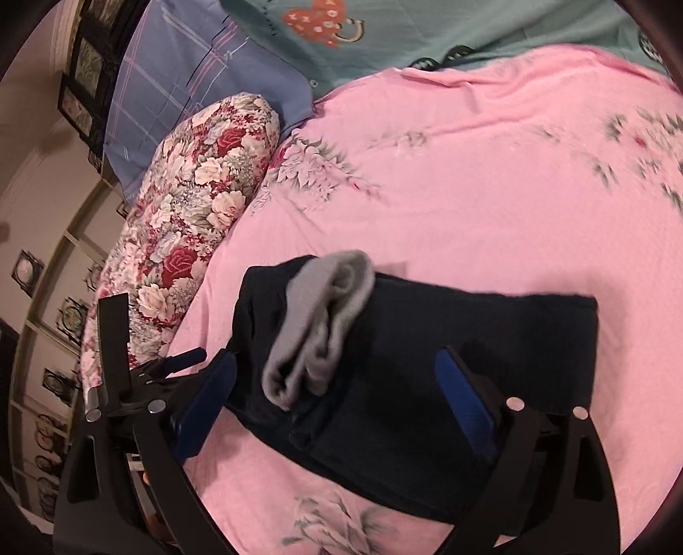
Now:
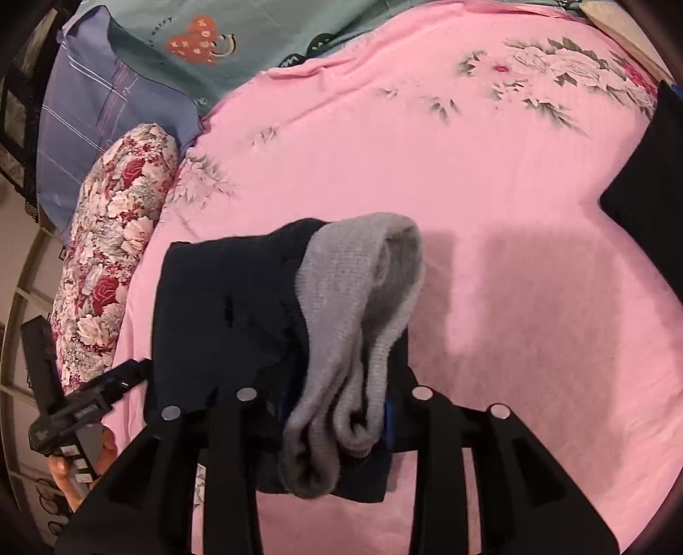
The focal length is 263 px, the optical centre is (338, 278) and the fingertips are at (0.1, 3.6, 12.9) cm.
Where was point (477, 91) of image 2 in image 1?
[626, 162]
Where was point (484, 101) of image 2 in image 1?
[634, 176]
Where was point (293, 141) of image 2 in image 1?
[450, 155]
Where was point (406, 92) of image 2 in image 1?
[567, 142]
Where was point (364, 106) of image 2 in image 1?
[529, 143]
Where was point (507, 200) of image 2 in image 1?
[654, 286]
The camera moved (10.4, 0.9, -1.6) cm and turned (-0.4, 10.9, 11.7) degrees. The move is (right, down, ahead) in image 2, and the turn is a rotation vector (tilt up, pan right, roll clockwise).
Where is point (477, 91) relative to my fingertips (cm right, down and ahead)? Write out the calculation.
In image 1: (626, 162)
Lens distortion: too large to triangulate
Depth ≈ 18.3 cm
Right of the camera ≈ 13.7 cm
Down from the camera ≈ -18.4 cm
From the fingertips = (right, down, depth) - fingertips = (13.7, -18.4, 18.3) - (0.1, 3.6, 12.9) = (13.6, -22.0, 5.4) cm
If I closed now, would that point be between the fingertips? no
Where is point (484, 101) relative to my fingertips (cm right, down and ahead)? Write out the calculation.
In image 1: (634, 176)
Lens distortion: too large to triangulate
Depth ≈ 17.5 cm
Right of the camera ≈ 13.6 cm
Down from the camera ≈ -16.4 cm
From the fingertips = (right, down, depth) - fingertips = (13.6, -16.4, 17.5) - (0.1, 3.6, 12.9) = (13.5, -20.0, 4.6) cm
If I closed now, would that point be between the fingertips? no
